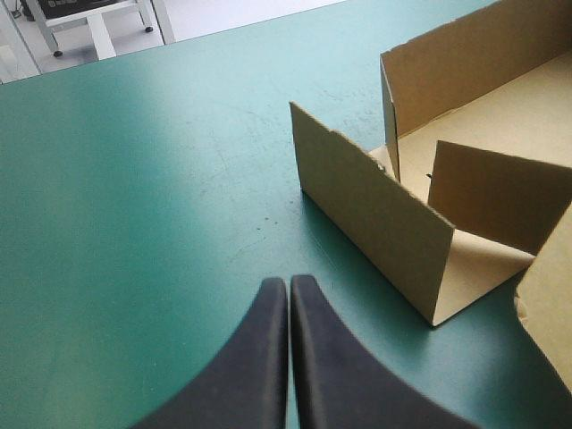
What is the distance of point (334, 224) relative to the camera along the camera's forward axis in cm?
39.7

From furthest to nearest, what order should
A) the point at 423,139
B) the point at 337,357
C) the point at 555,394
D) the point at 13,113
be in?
the point at 13,113 > the point at 423,139 > the point at 555,394 > the point at 337,357

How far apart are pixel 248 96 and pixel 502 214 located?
0.357m

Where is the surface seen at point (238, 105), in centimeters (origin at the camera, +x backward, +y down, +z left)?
(-56.8, -11.3, 5.7)

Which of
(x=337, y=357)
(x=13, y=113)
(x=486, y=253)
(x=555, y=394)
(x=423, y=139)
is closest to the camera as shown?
(x=337, y=357)

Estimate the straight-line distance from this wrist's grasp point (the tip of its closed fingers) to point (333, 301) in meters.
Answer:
0.228

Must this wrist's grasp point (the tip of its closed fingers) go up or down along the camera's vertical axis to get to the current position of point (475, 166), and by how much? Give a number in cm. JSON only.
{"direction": "up", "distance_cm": 5.0}

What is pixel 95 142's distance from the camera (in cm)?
53.5

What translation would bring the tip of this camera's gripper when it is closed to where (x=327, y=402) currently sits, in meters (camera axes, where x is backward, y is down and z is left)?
(0.056, -0.001, -0.005)

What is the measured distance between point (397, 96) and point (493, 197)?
0.522ft

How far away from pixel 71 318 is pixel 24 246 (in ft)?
0.361

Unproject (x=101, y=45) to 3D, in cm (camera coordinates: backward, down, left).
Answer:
(-275.3, -91.1, 111.9)

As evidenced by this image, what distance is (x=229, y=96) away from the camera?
0.587m

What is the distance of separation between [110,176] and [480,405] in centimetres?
40.1

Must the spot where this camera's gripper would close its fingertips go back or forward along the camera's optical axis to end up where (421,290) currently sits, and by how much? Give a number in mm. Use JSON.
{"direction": "forward", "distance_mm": 190}

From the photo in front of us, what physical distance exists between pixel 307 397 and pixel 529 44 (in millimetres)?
554

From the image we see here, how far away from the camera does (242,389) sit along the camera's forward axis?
0.069 m

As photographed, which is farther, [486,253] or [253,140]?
[253,140]

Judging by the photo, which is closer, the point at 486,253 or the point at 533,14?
the point at 486,253

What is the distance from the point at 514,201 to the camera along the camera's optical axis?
0.315m

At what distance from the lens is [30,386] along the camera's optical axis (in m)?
0.313

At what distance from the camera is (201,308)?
1.136 feet

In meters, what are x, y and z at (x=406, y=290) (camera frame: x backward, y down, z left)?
(-0.329, 0.073, -0.091)

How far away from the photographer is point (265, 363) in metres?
0.077

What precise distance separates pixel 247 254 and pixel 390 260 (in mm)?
122

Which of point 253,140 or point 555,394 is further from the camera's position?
point 253,140

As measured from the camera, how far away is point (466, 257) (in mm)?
355
